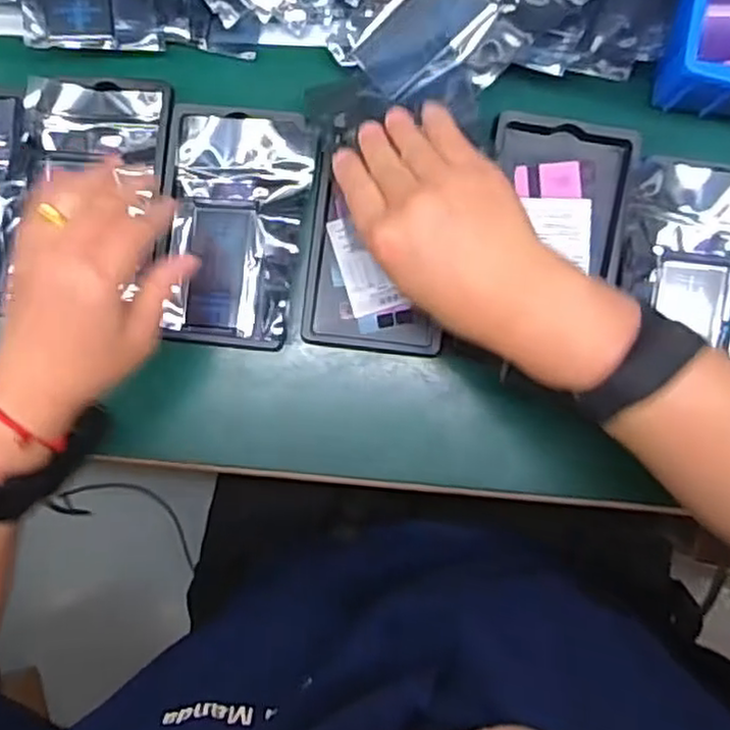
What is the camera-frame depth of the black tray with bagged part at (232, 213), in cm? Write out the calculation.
Edge pixels: (247, 110), (227, 345)
True span across the line of sight: about 16.1 cm
Span in the image = sqrt((247 - 227)^2 + (345 - 110)^2) = 236 px
Focal length: about 720 px
Distance from the camera = focal length * true span / span in the image = 720 * 16.1 / 236 = 49.1 cm
